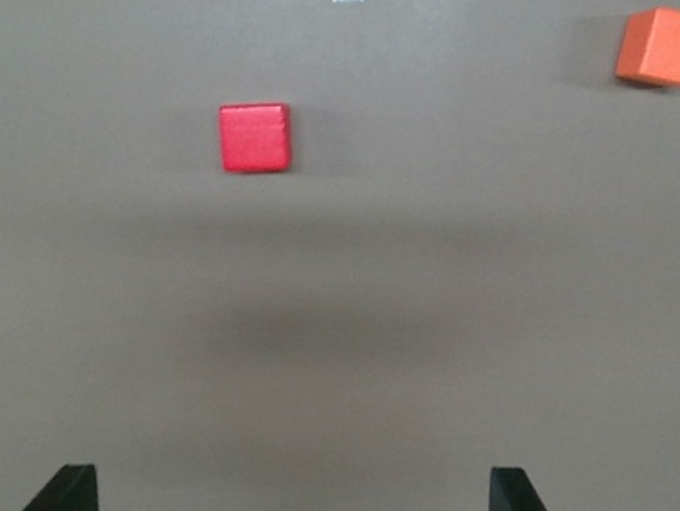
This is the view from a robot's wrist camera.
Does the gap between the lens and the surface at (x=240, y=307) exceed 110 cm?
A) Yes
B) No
B)
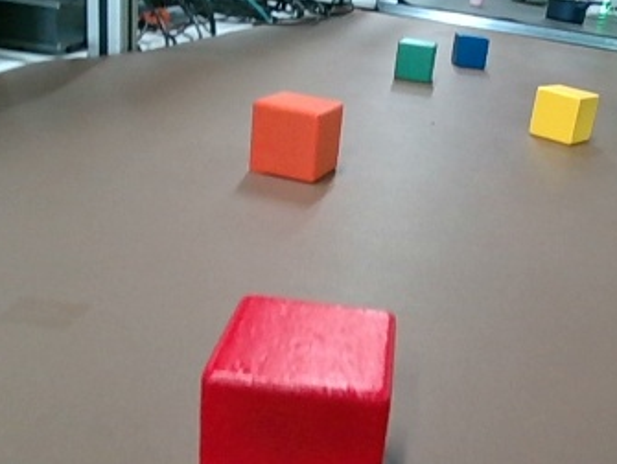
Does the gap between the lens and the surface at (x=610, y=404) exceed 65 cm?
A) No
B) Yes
A)
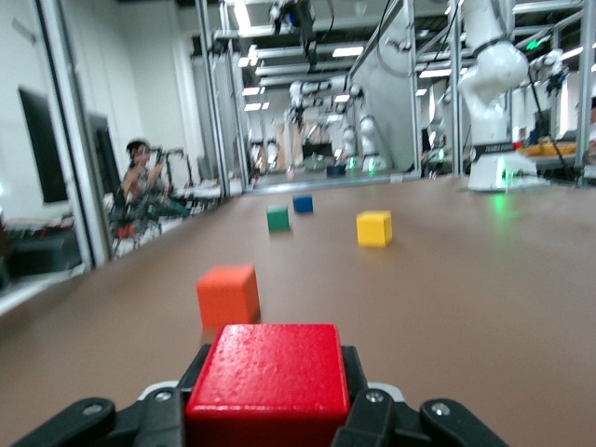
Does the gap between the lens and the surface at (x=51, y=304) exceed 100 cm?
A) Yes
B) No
B)
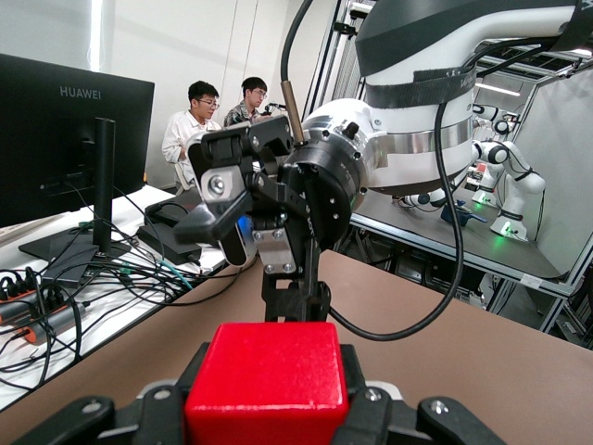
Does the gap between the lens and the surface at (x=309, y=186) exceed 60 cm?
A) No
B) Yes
A)
